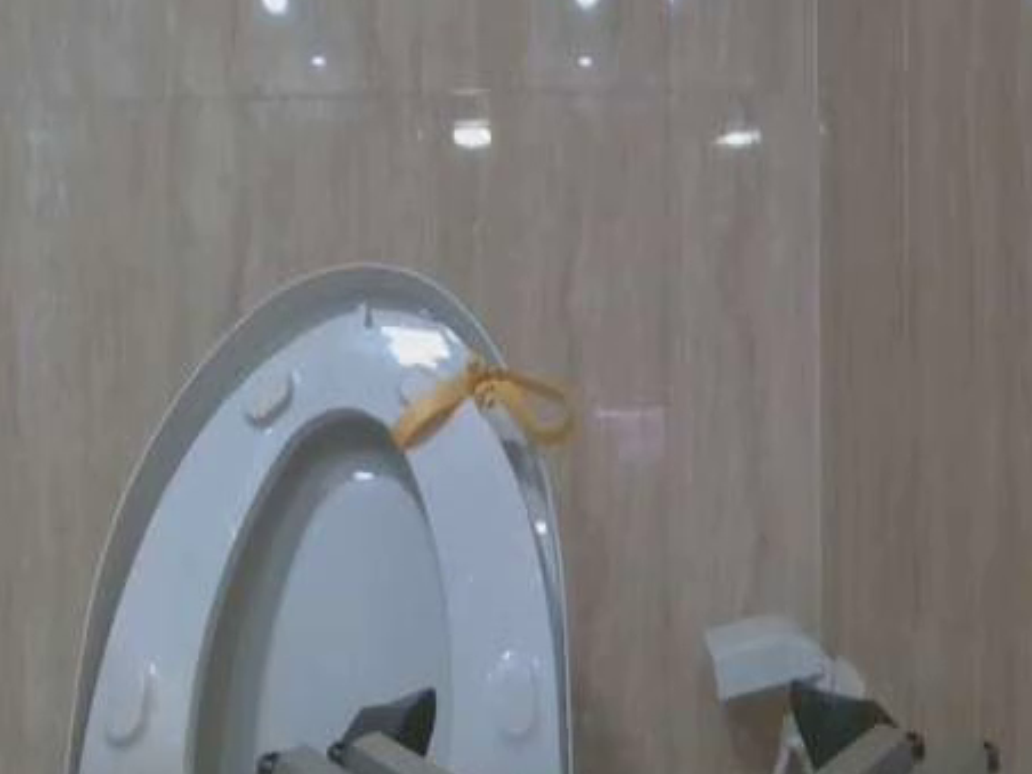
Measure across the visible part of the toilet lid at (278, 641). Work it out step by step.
Actual size: about 38.8 cm
Edge pixels: (85, 641), (565, 641)
Size in the image = 565 - 85 = 480 px
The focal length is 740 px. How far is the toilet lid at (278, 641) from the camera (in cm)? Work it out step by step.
Depth = focal length * actual size / size in the image = 740 * 38.8 / 480 = 59.8 cm
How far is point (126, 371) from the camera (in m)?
0.907
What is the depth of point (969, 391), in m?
0.548
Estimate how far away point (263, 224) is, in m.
0.911
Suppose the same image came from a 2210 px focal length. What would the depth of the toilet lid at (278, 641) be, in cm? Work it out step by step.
Depth = focal length * actual size / size in the image = 2210 * 38.8 / 480 = 178.6 cm
